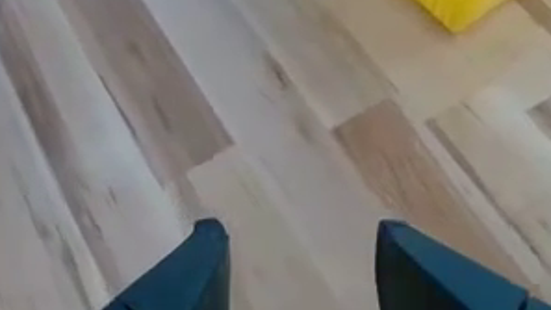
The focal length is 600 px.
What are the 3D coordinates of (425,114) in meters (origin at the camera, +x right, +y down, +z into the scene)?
(0.077, -0.021, 0.313)

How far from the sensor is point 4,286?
28.0cm

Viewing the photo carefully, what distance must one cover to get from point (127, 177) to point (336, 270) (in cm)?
11.4

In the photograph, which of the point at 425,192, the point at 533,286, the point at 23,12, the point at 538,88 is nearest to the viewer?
the point at 533,286

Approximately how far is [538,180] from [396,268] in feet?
0.747

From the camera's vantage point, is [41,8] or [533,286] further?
[41,8]

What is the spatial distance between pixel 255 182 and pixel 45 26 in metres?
0.160

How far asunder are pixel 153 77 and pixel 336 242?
13.4cm

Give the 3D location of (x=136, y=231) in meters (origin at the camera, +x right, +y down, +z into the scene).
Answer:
(-0.068, 0.037, 0.291)

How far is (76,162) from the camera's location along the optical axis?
0.308m

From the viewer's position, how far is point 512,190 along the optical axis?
29.3cm

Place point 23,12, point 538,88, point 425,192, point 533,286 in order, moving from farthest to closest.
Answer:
point 23,12 → point 538,88 → point 425,192 → point 533,286

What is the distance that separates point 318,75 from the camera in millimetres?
325

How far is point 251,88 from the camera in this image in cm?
32.3

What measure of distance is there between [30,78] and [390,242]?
0.939 feet

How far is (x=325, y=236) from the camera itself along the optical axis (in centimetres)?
28.6

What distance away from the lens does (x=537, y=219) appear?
286mm

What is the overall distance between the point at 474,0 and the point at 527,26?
60mm

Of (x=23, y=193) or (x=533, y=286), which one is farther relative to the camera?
(x=23, y=193)

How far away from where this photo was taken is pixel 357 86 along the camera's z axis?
32.1 centimetres

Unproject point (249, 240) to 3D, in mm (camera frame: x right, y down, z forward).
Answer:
(-13, 40, 287)

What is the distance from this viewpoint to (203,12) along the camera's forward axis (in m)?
0.347

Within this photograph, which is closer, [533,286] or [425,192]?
[533,286]
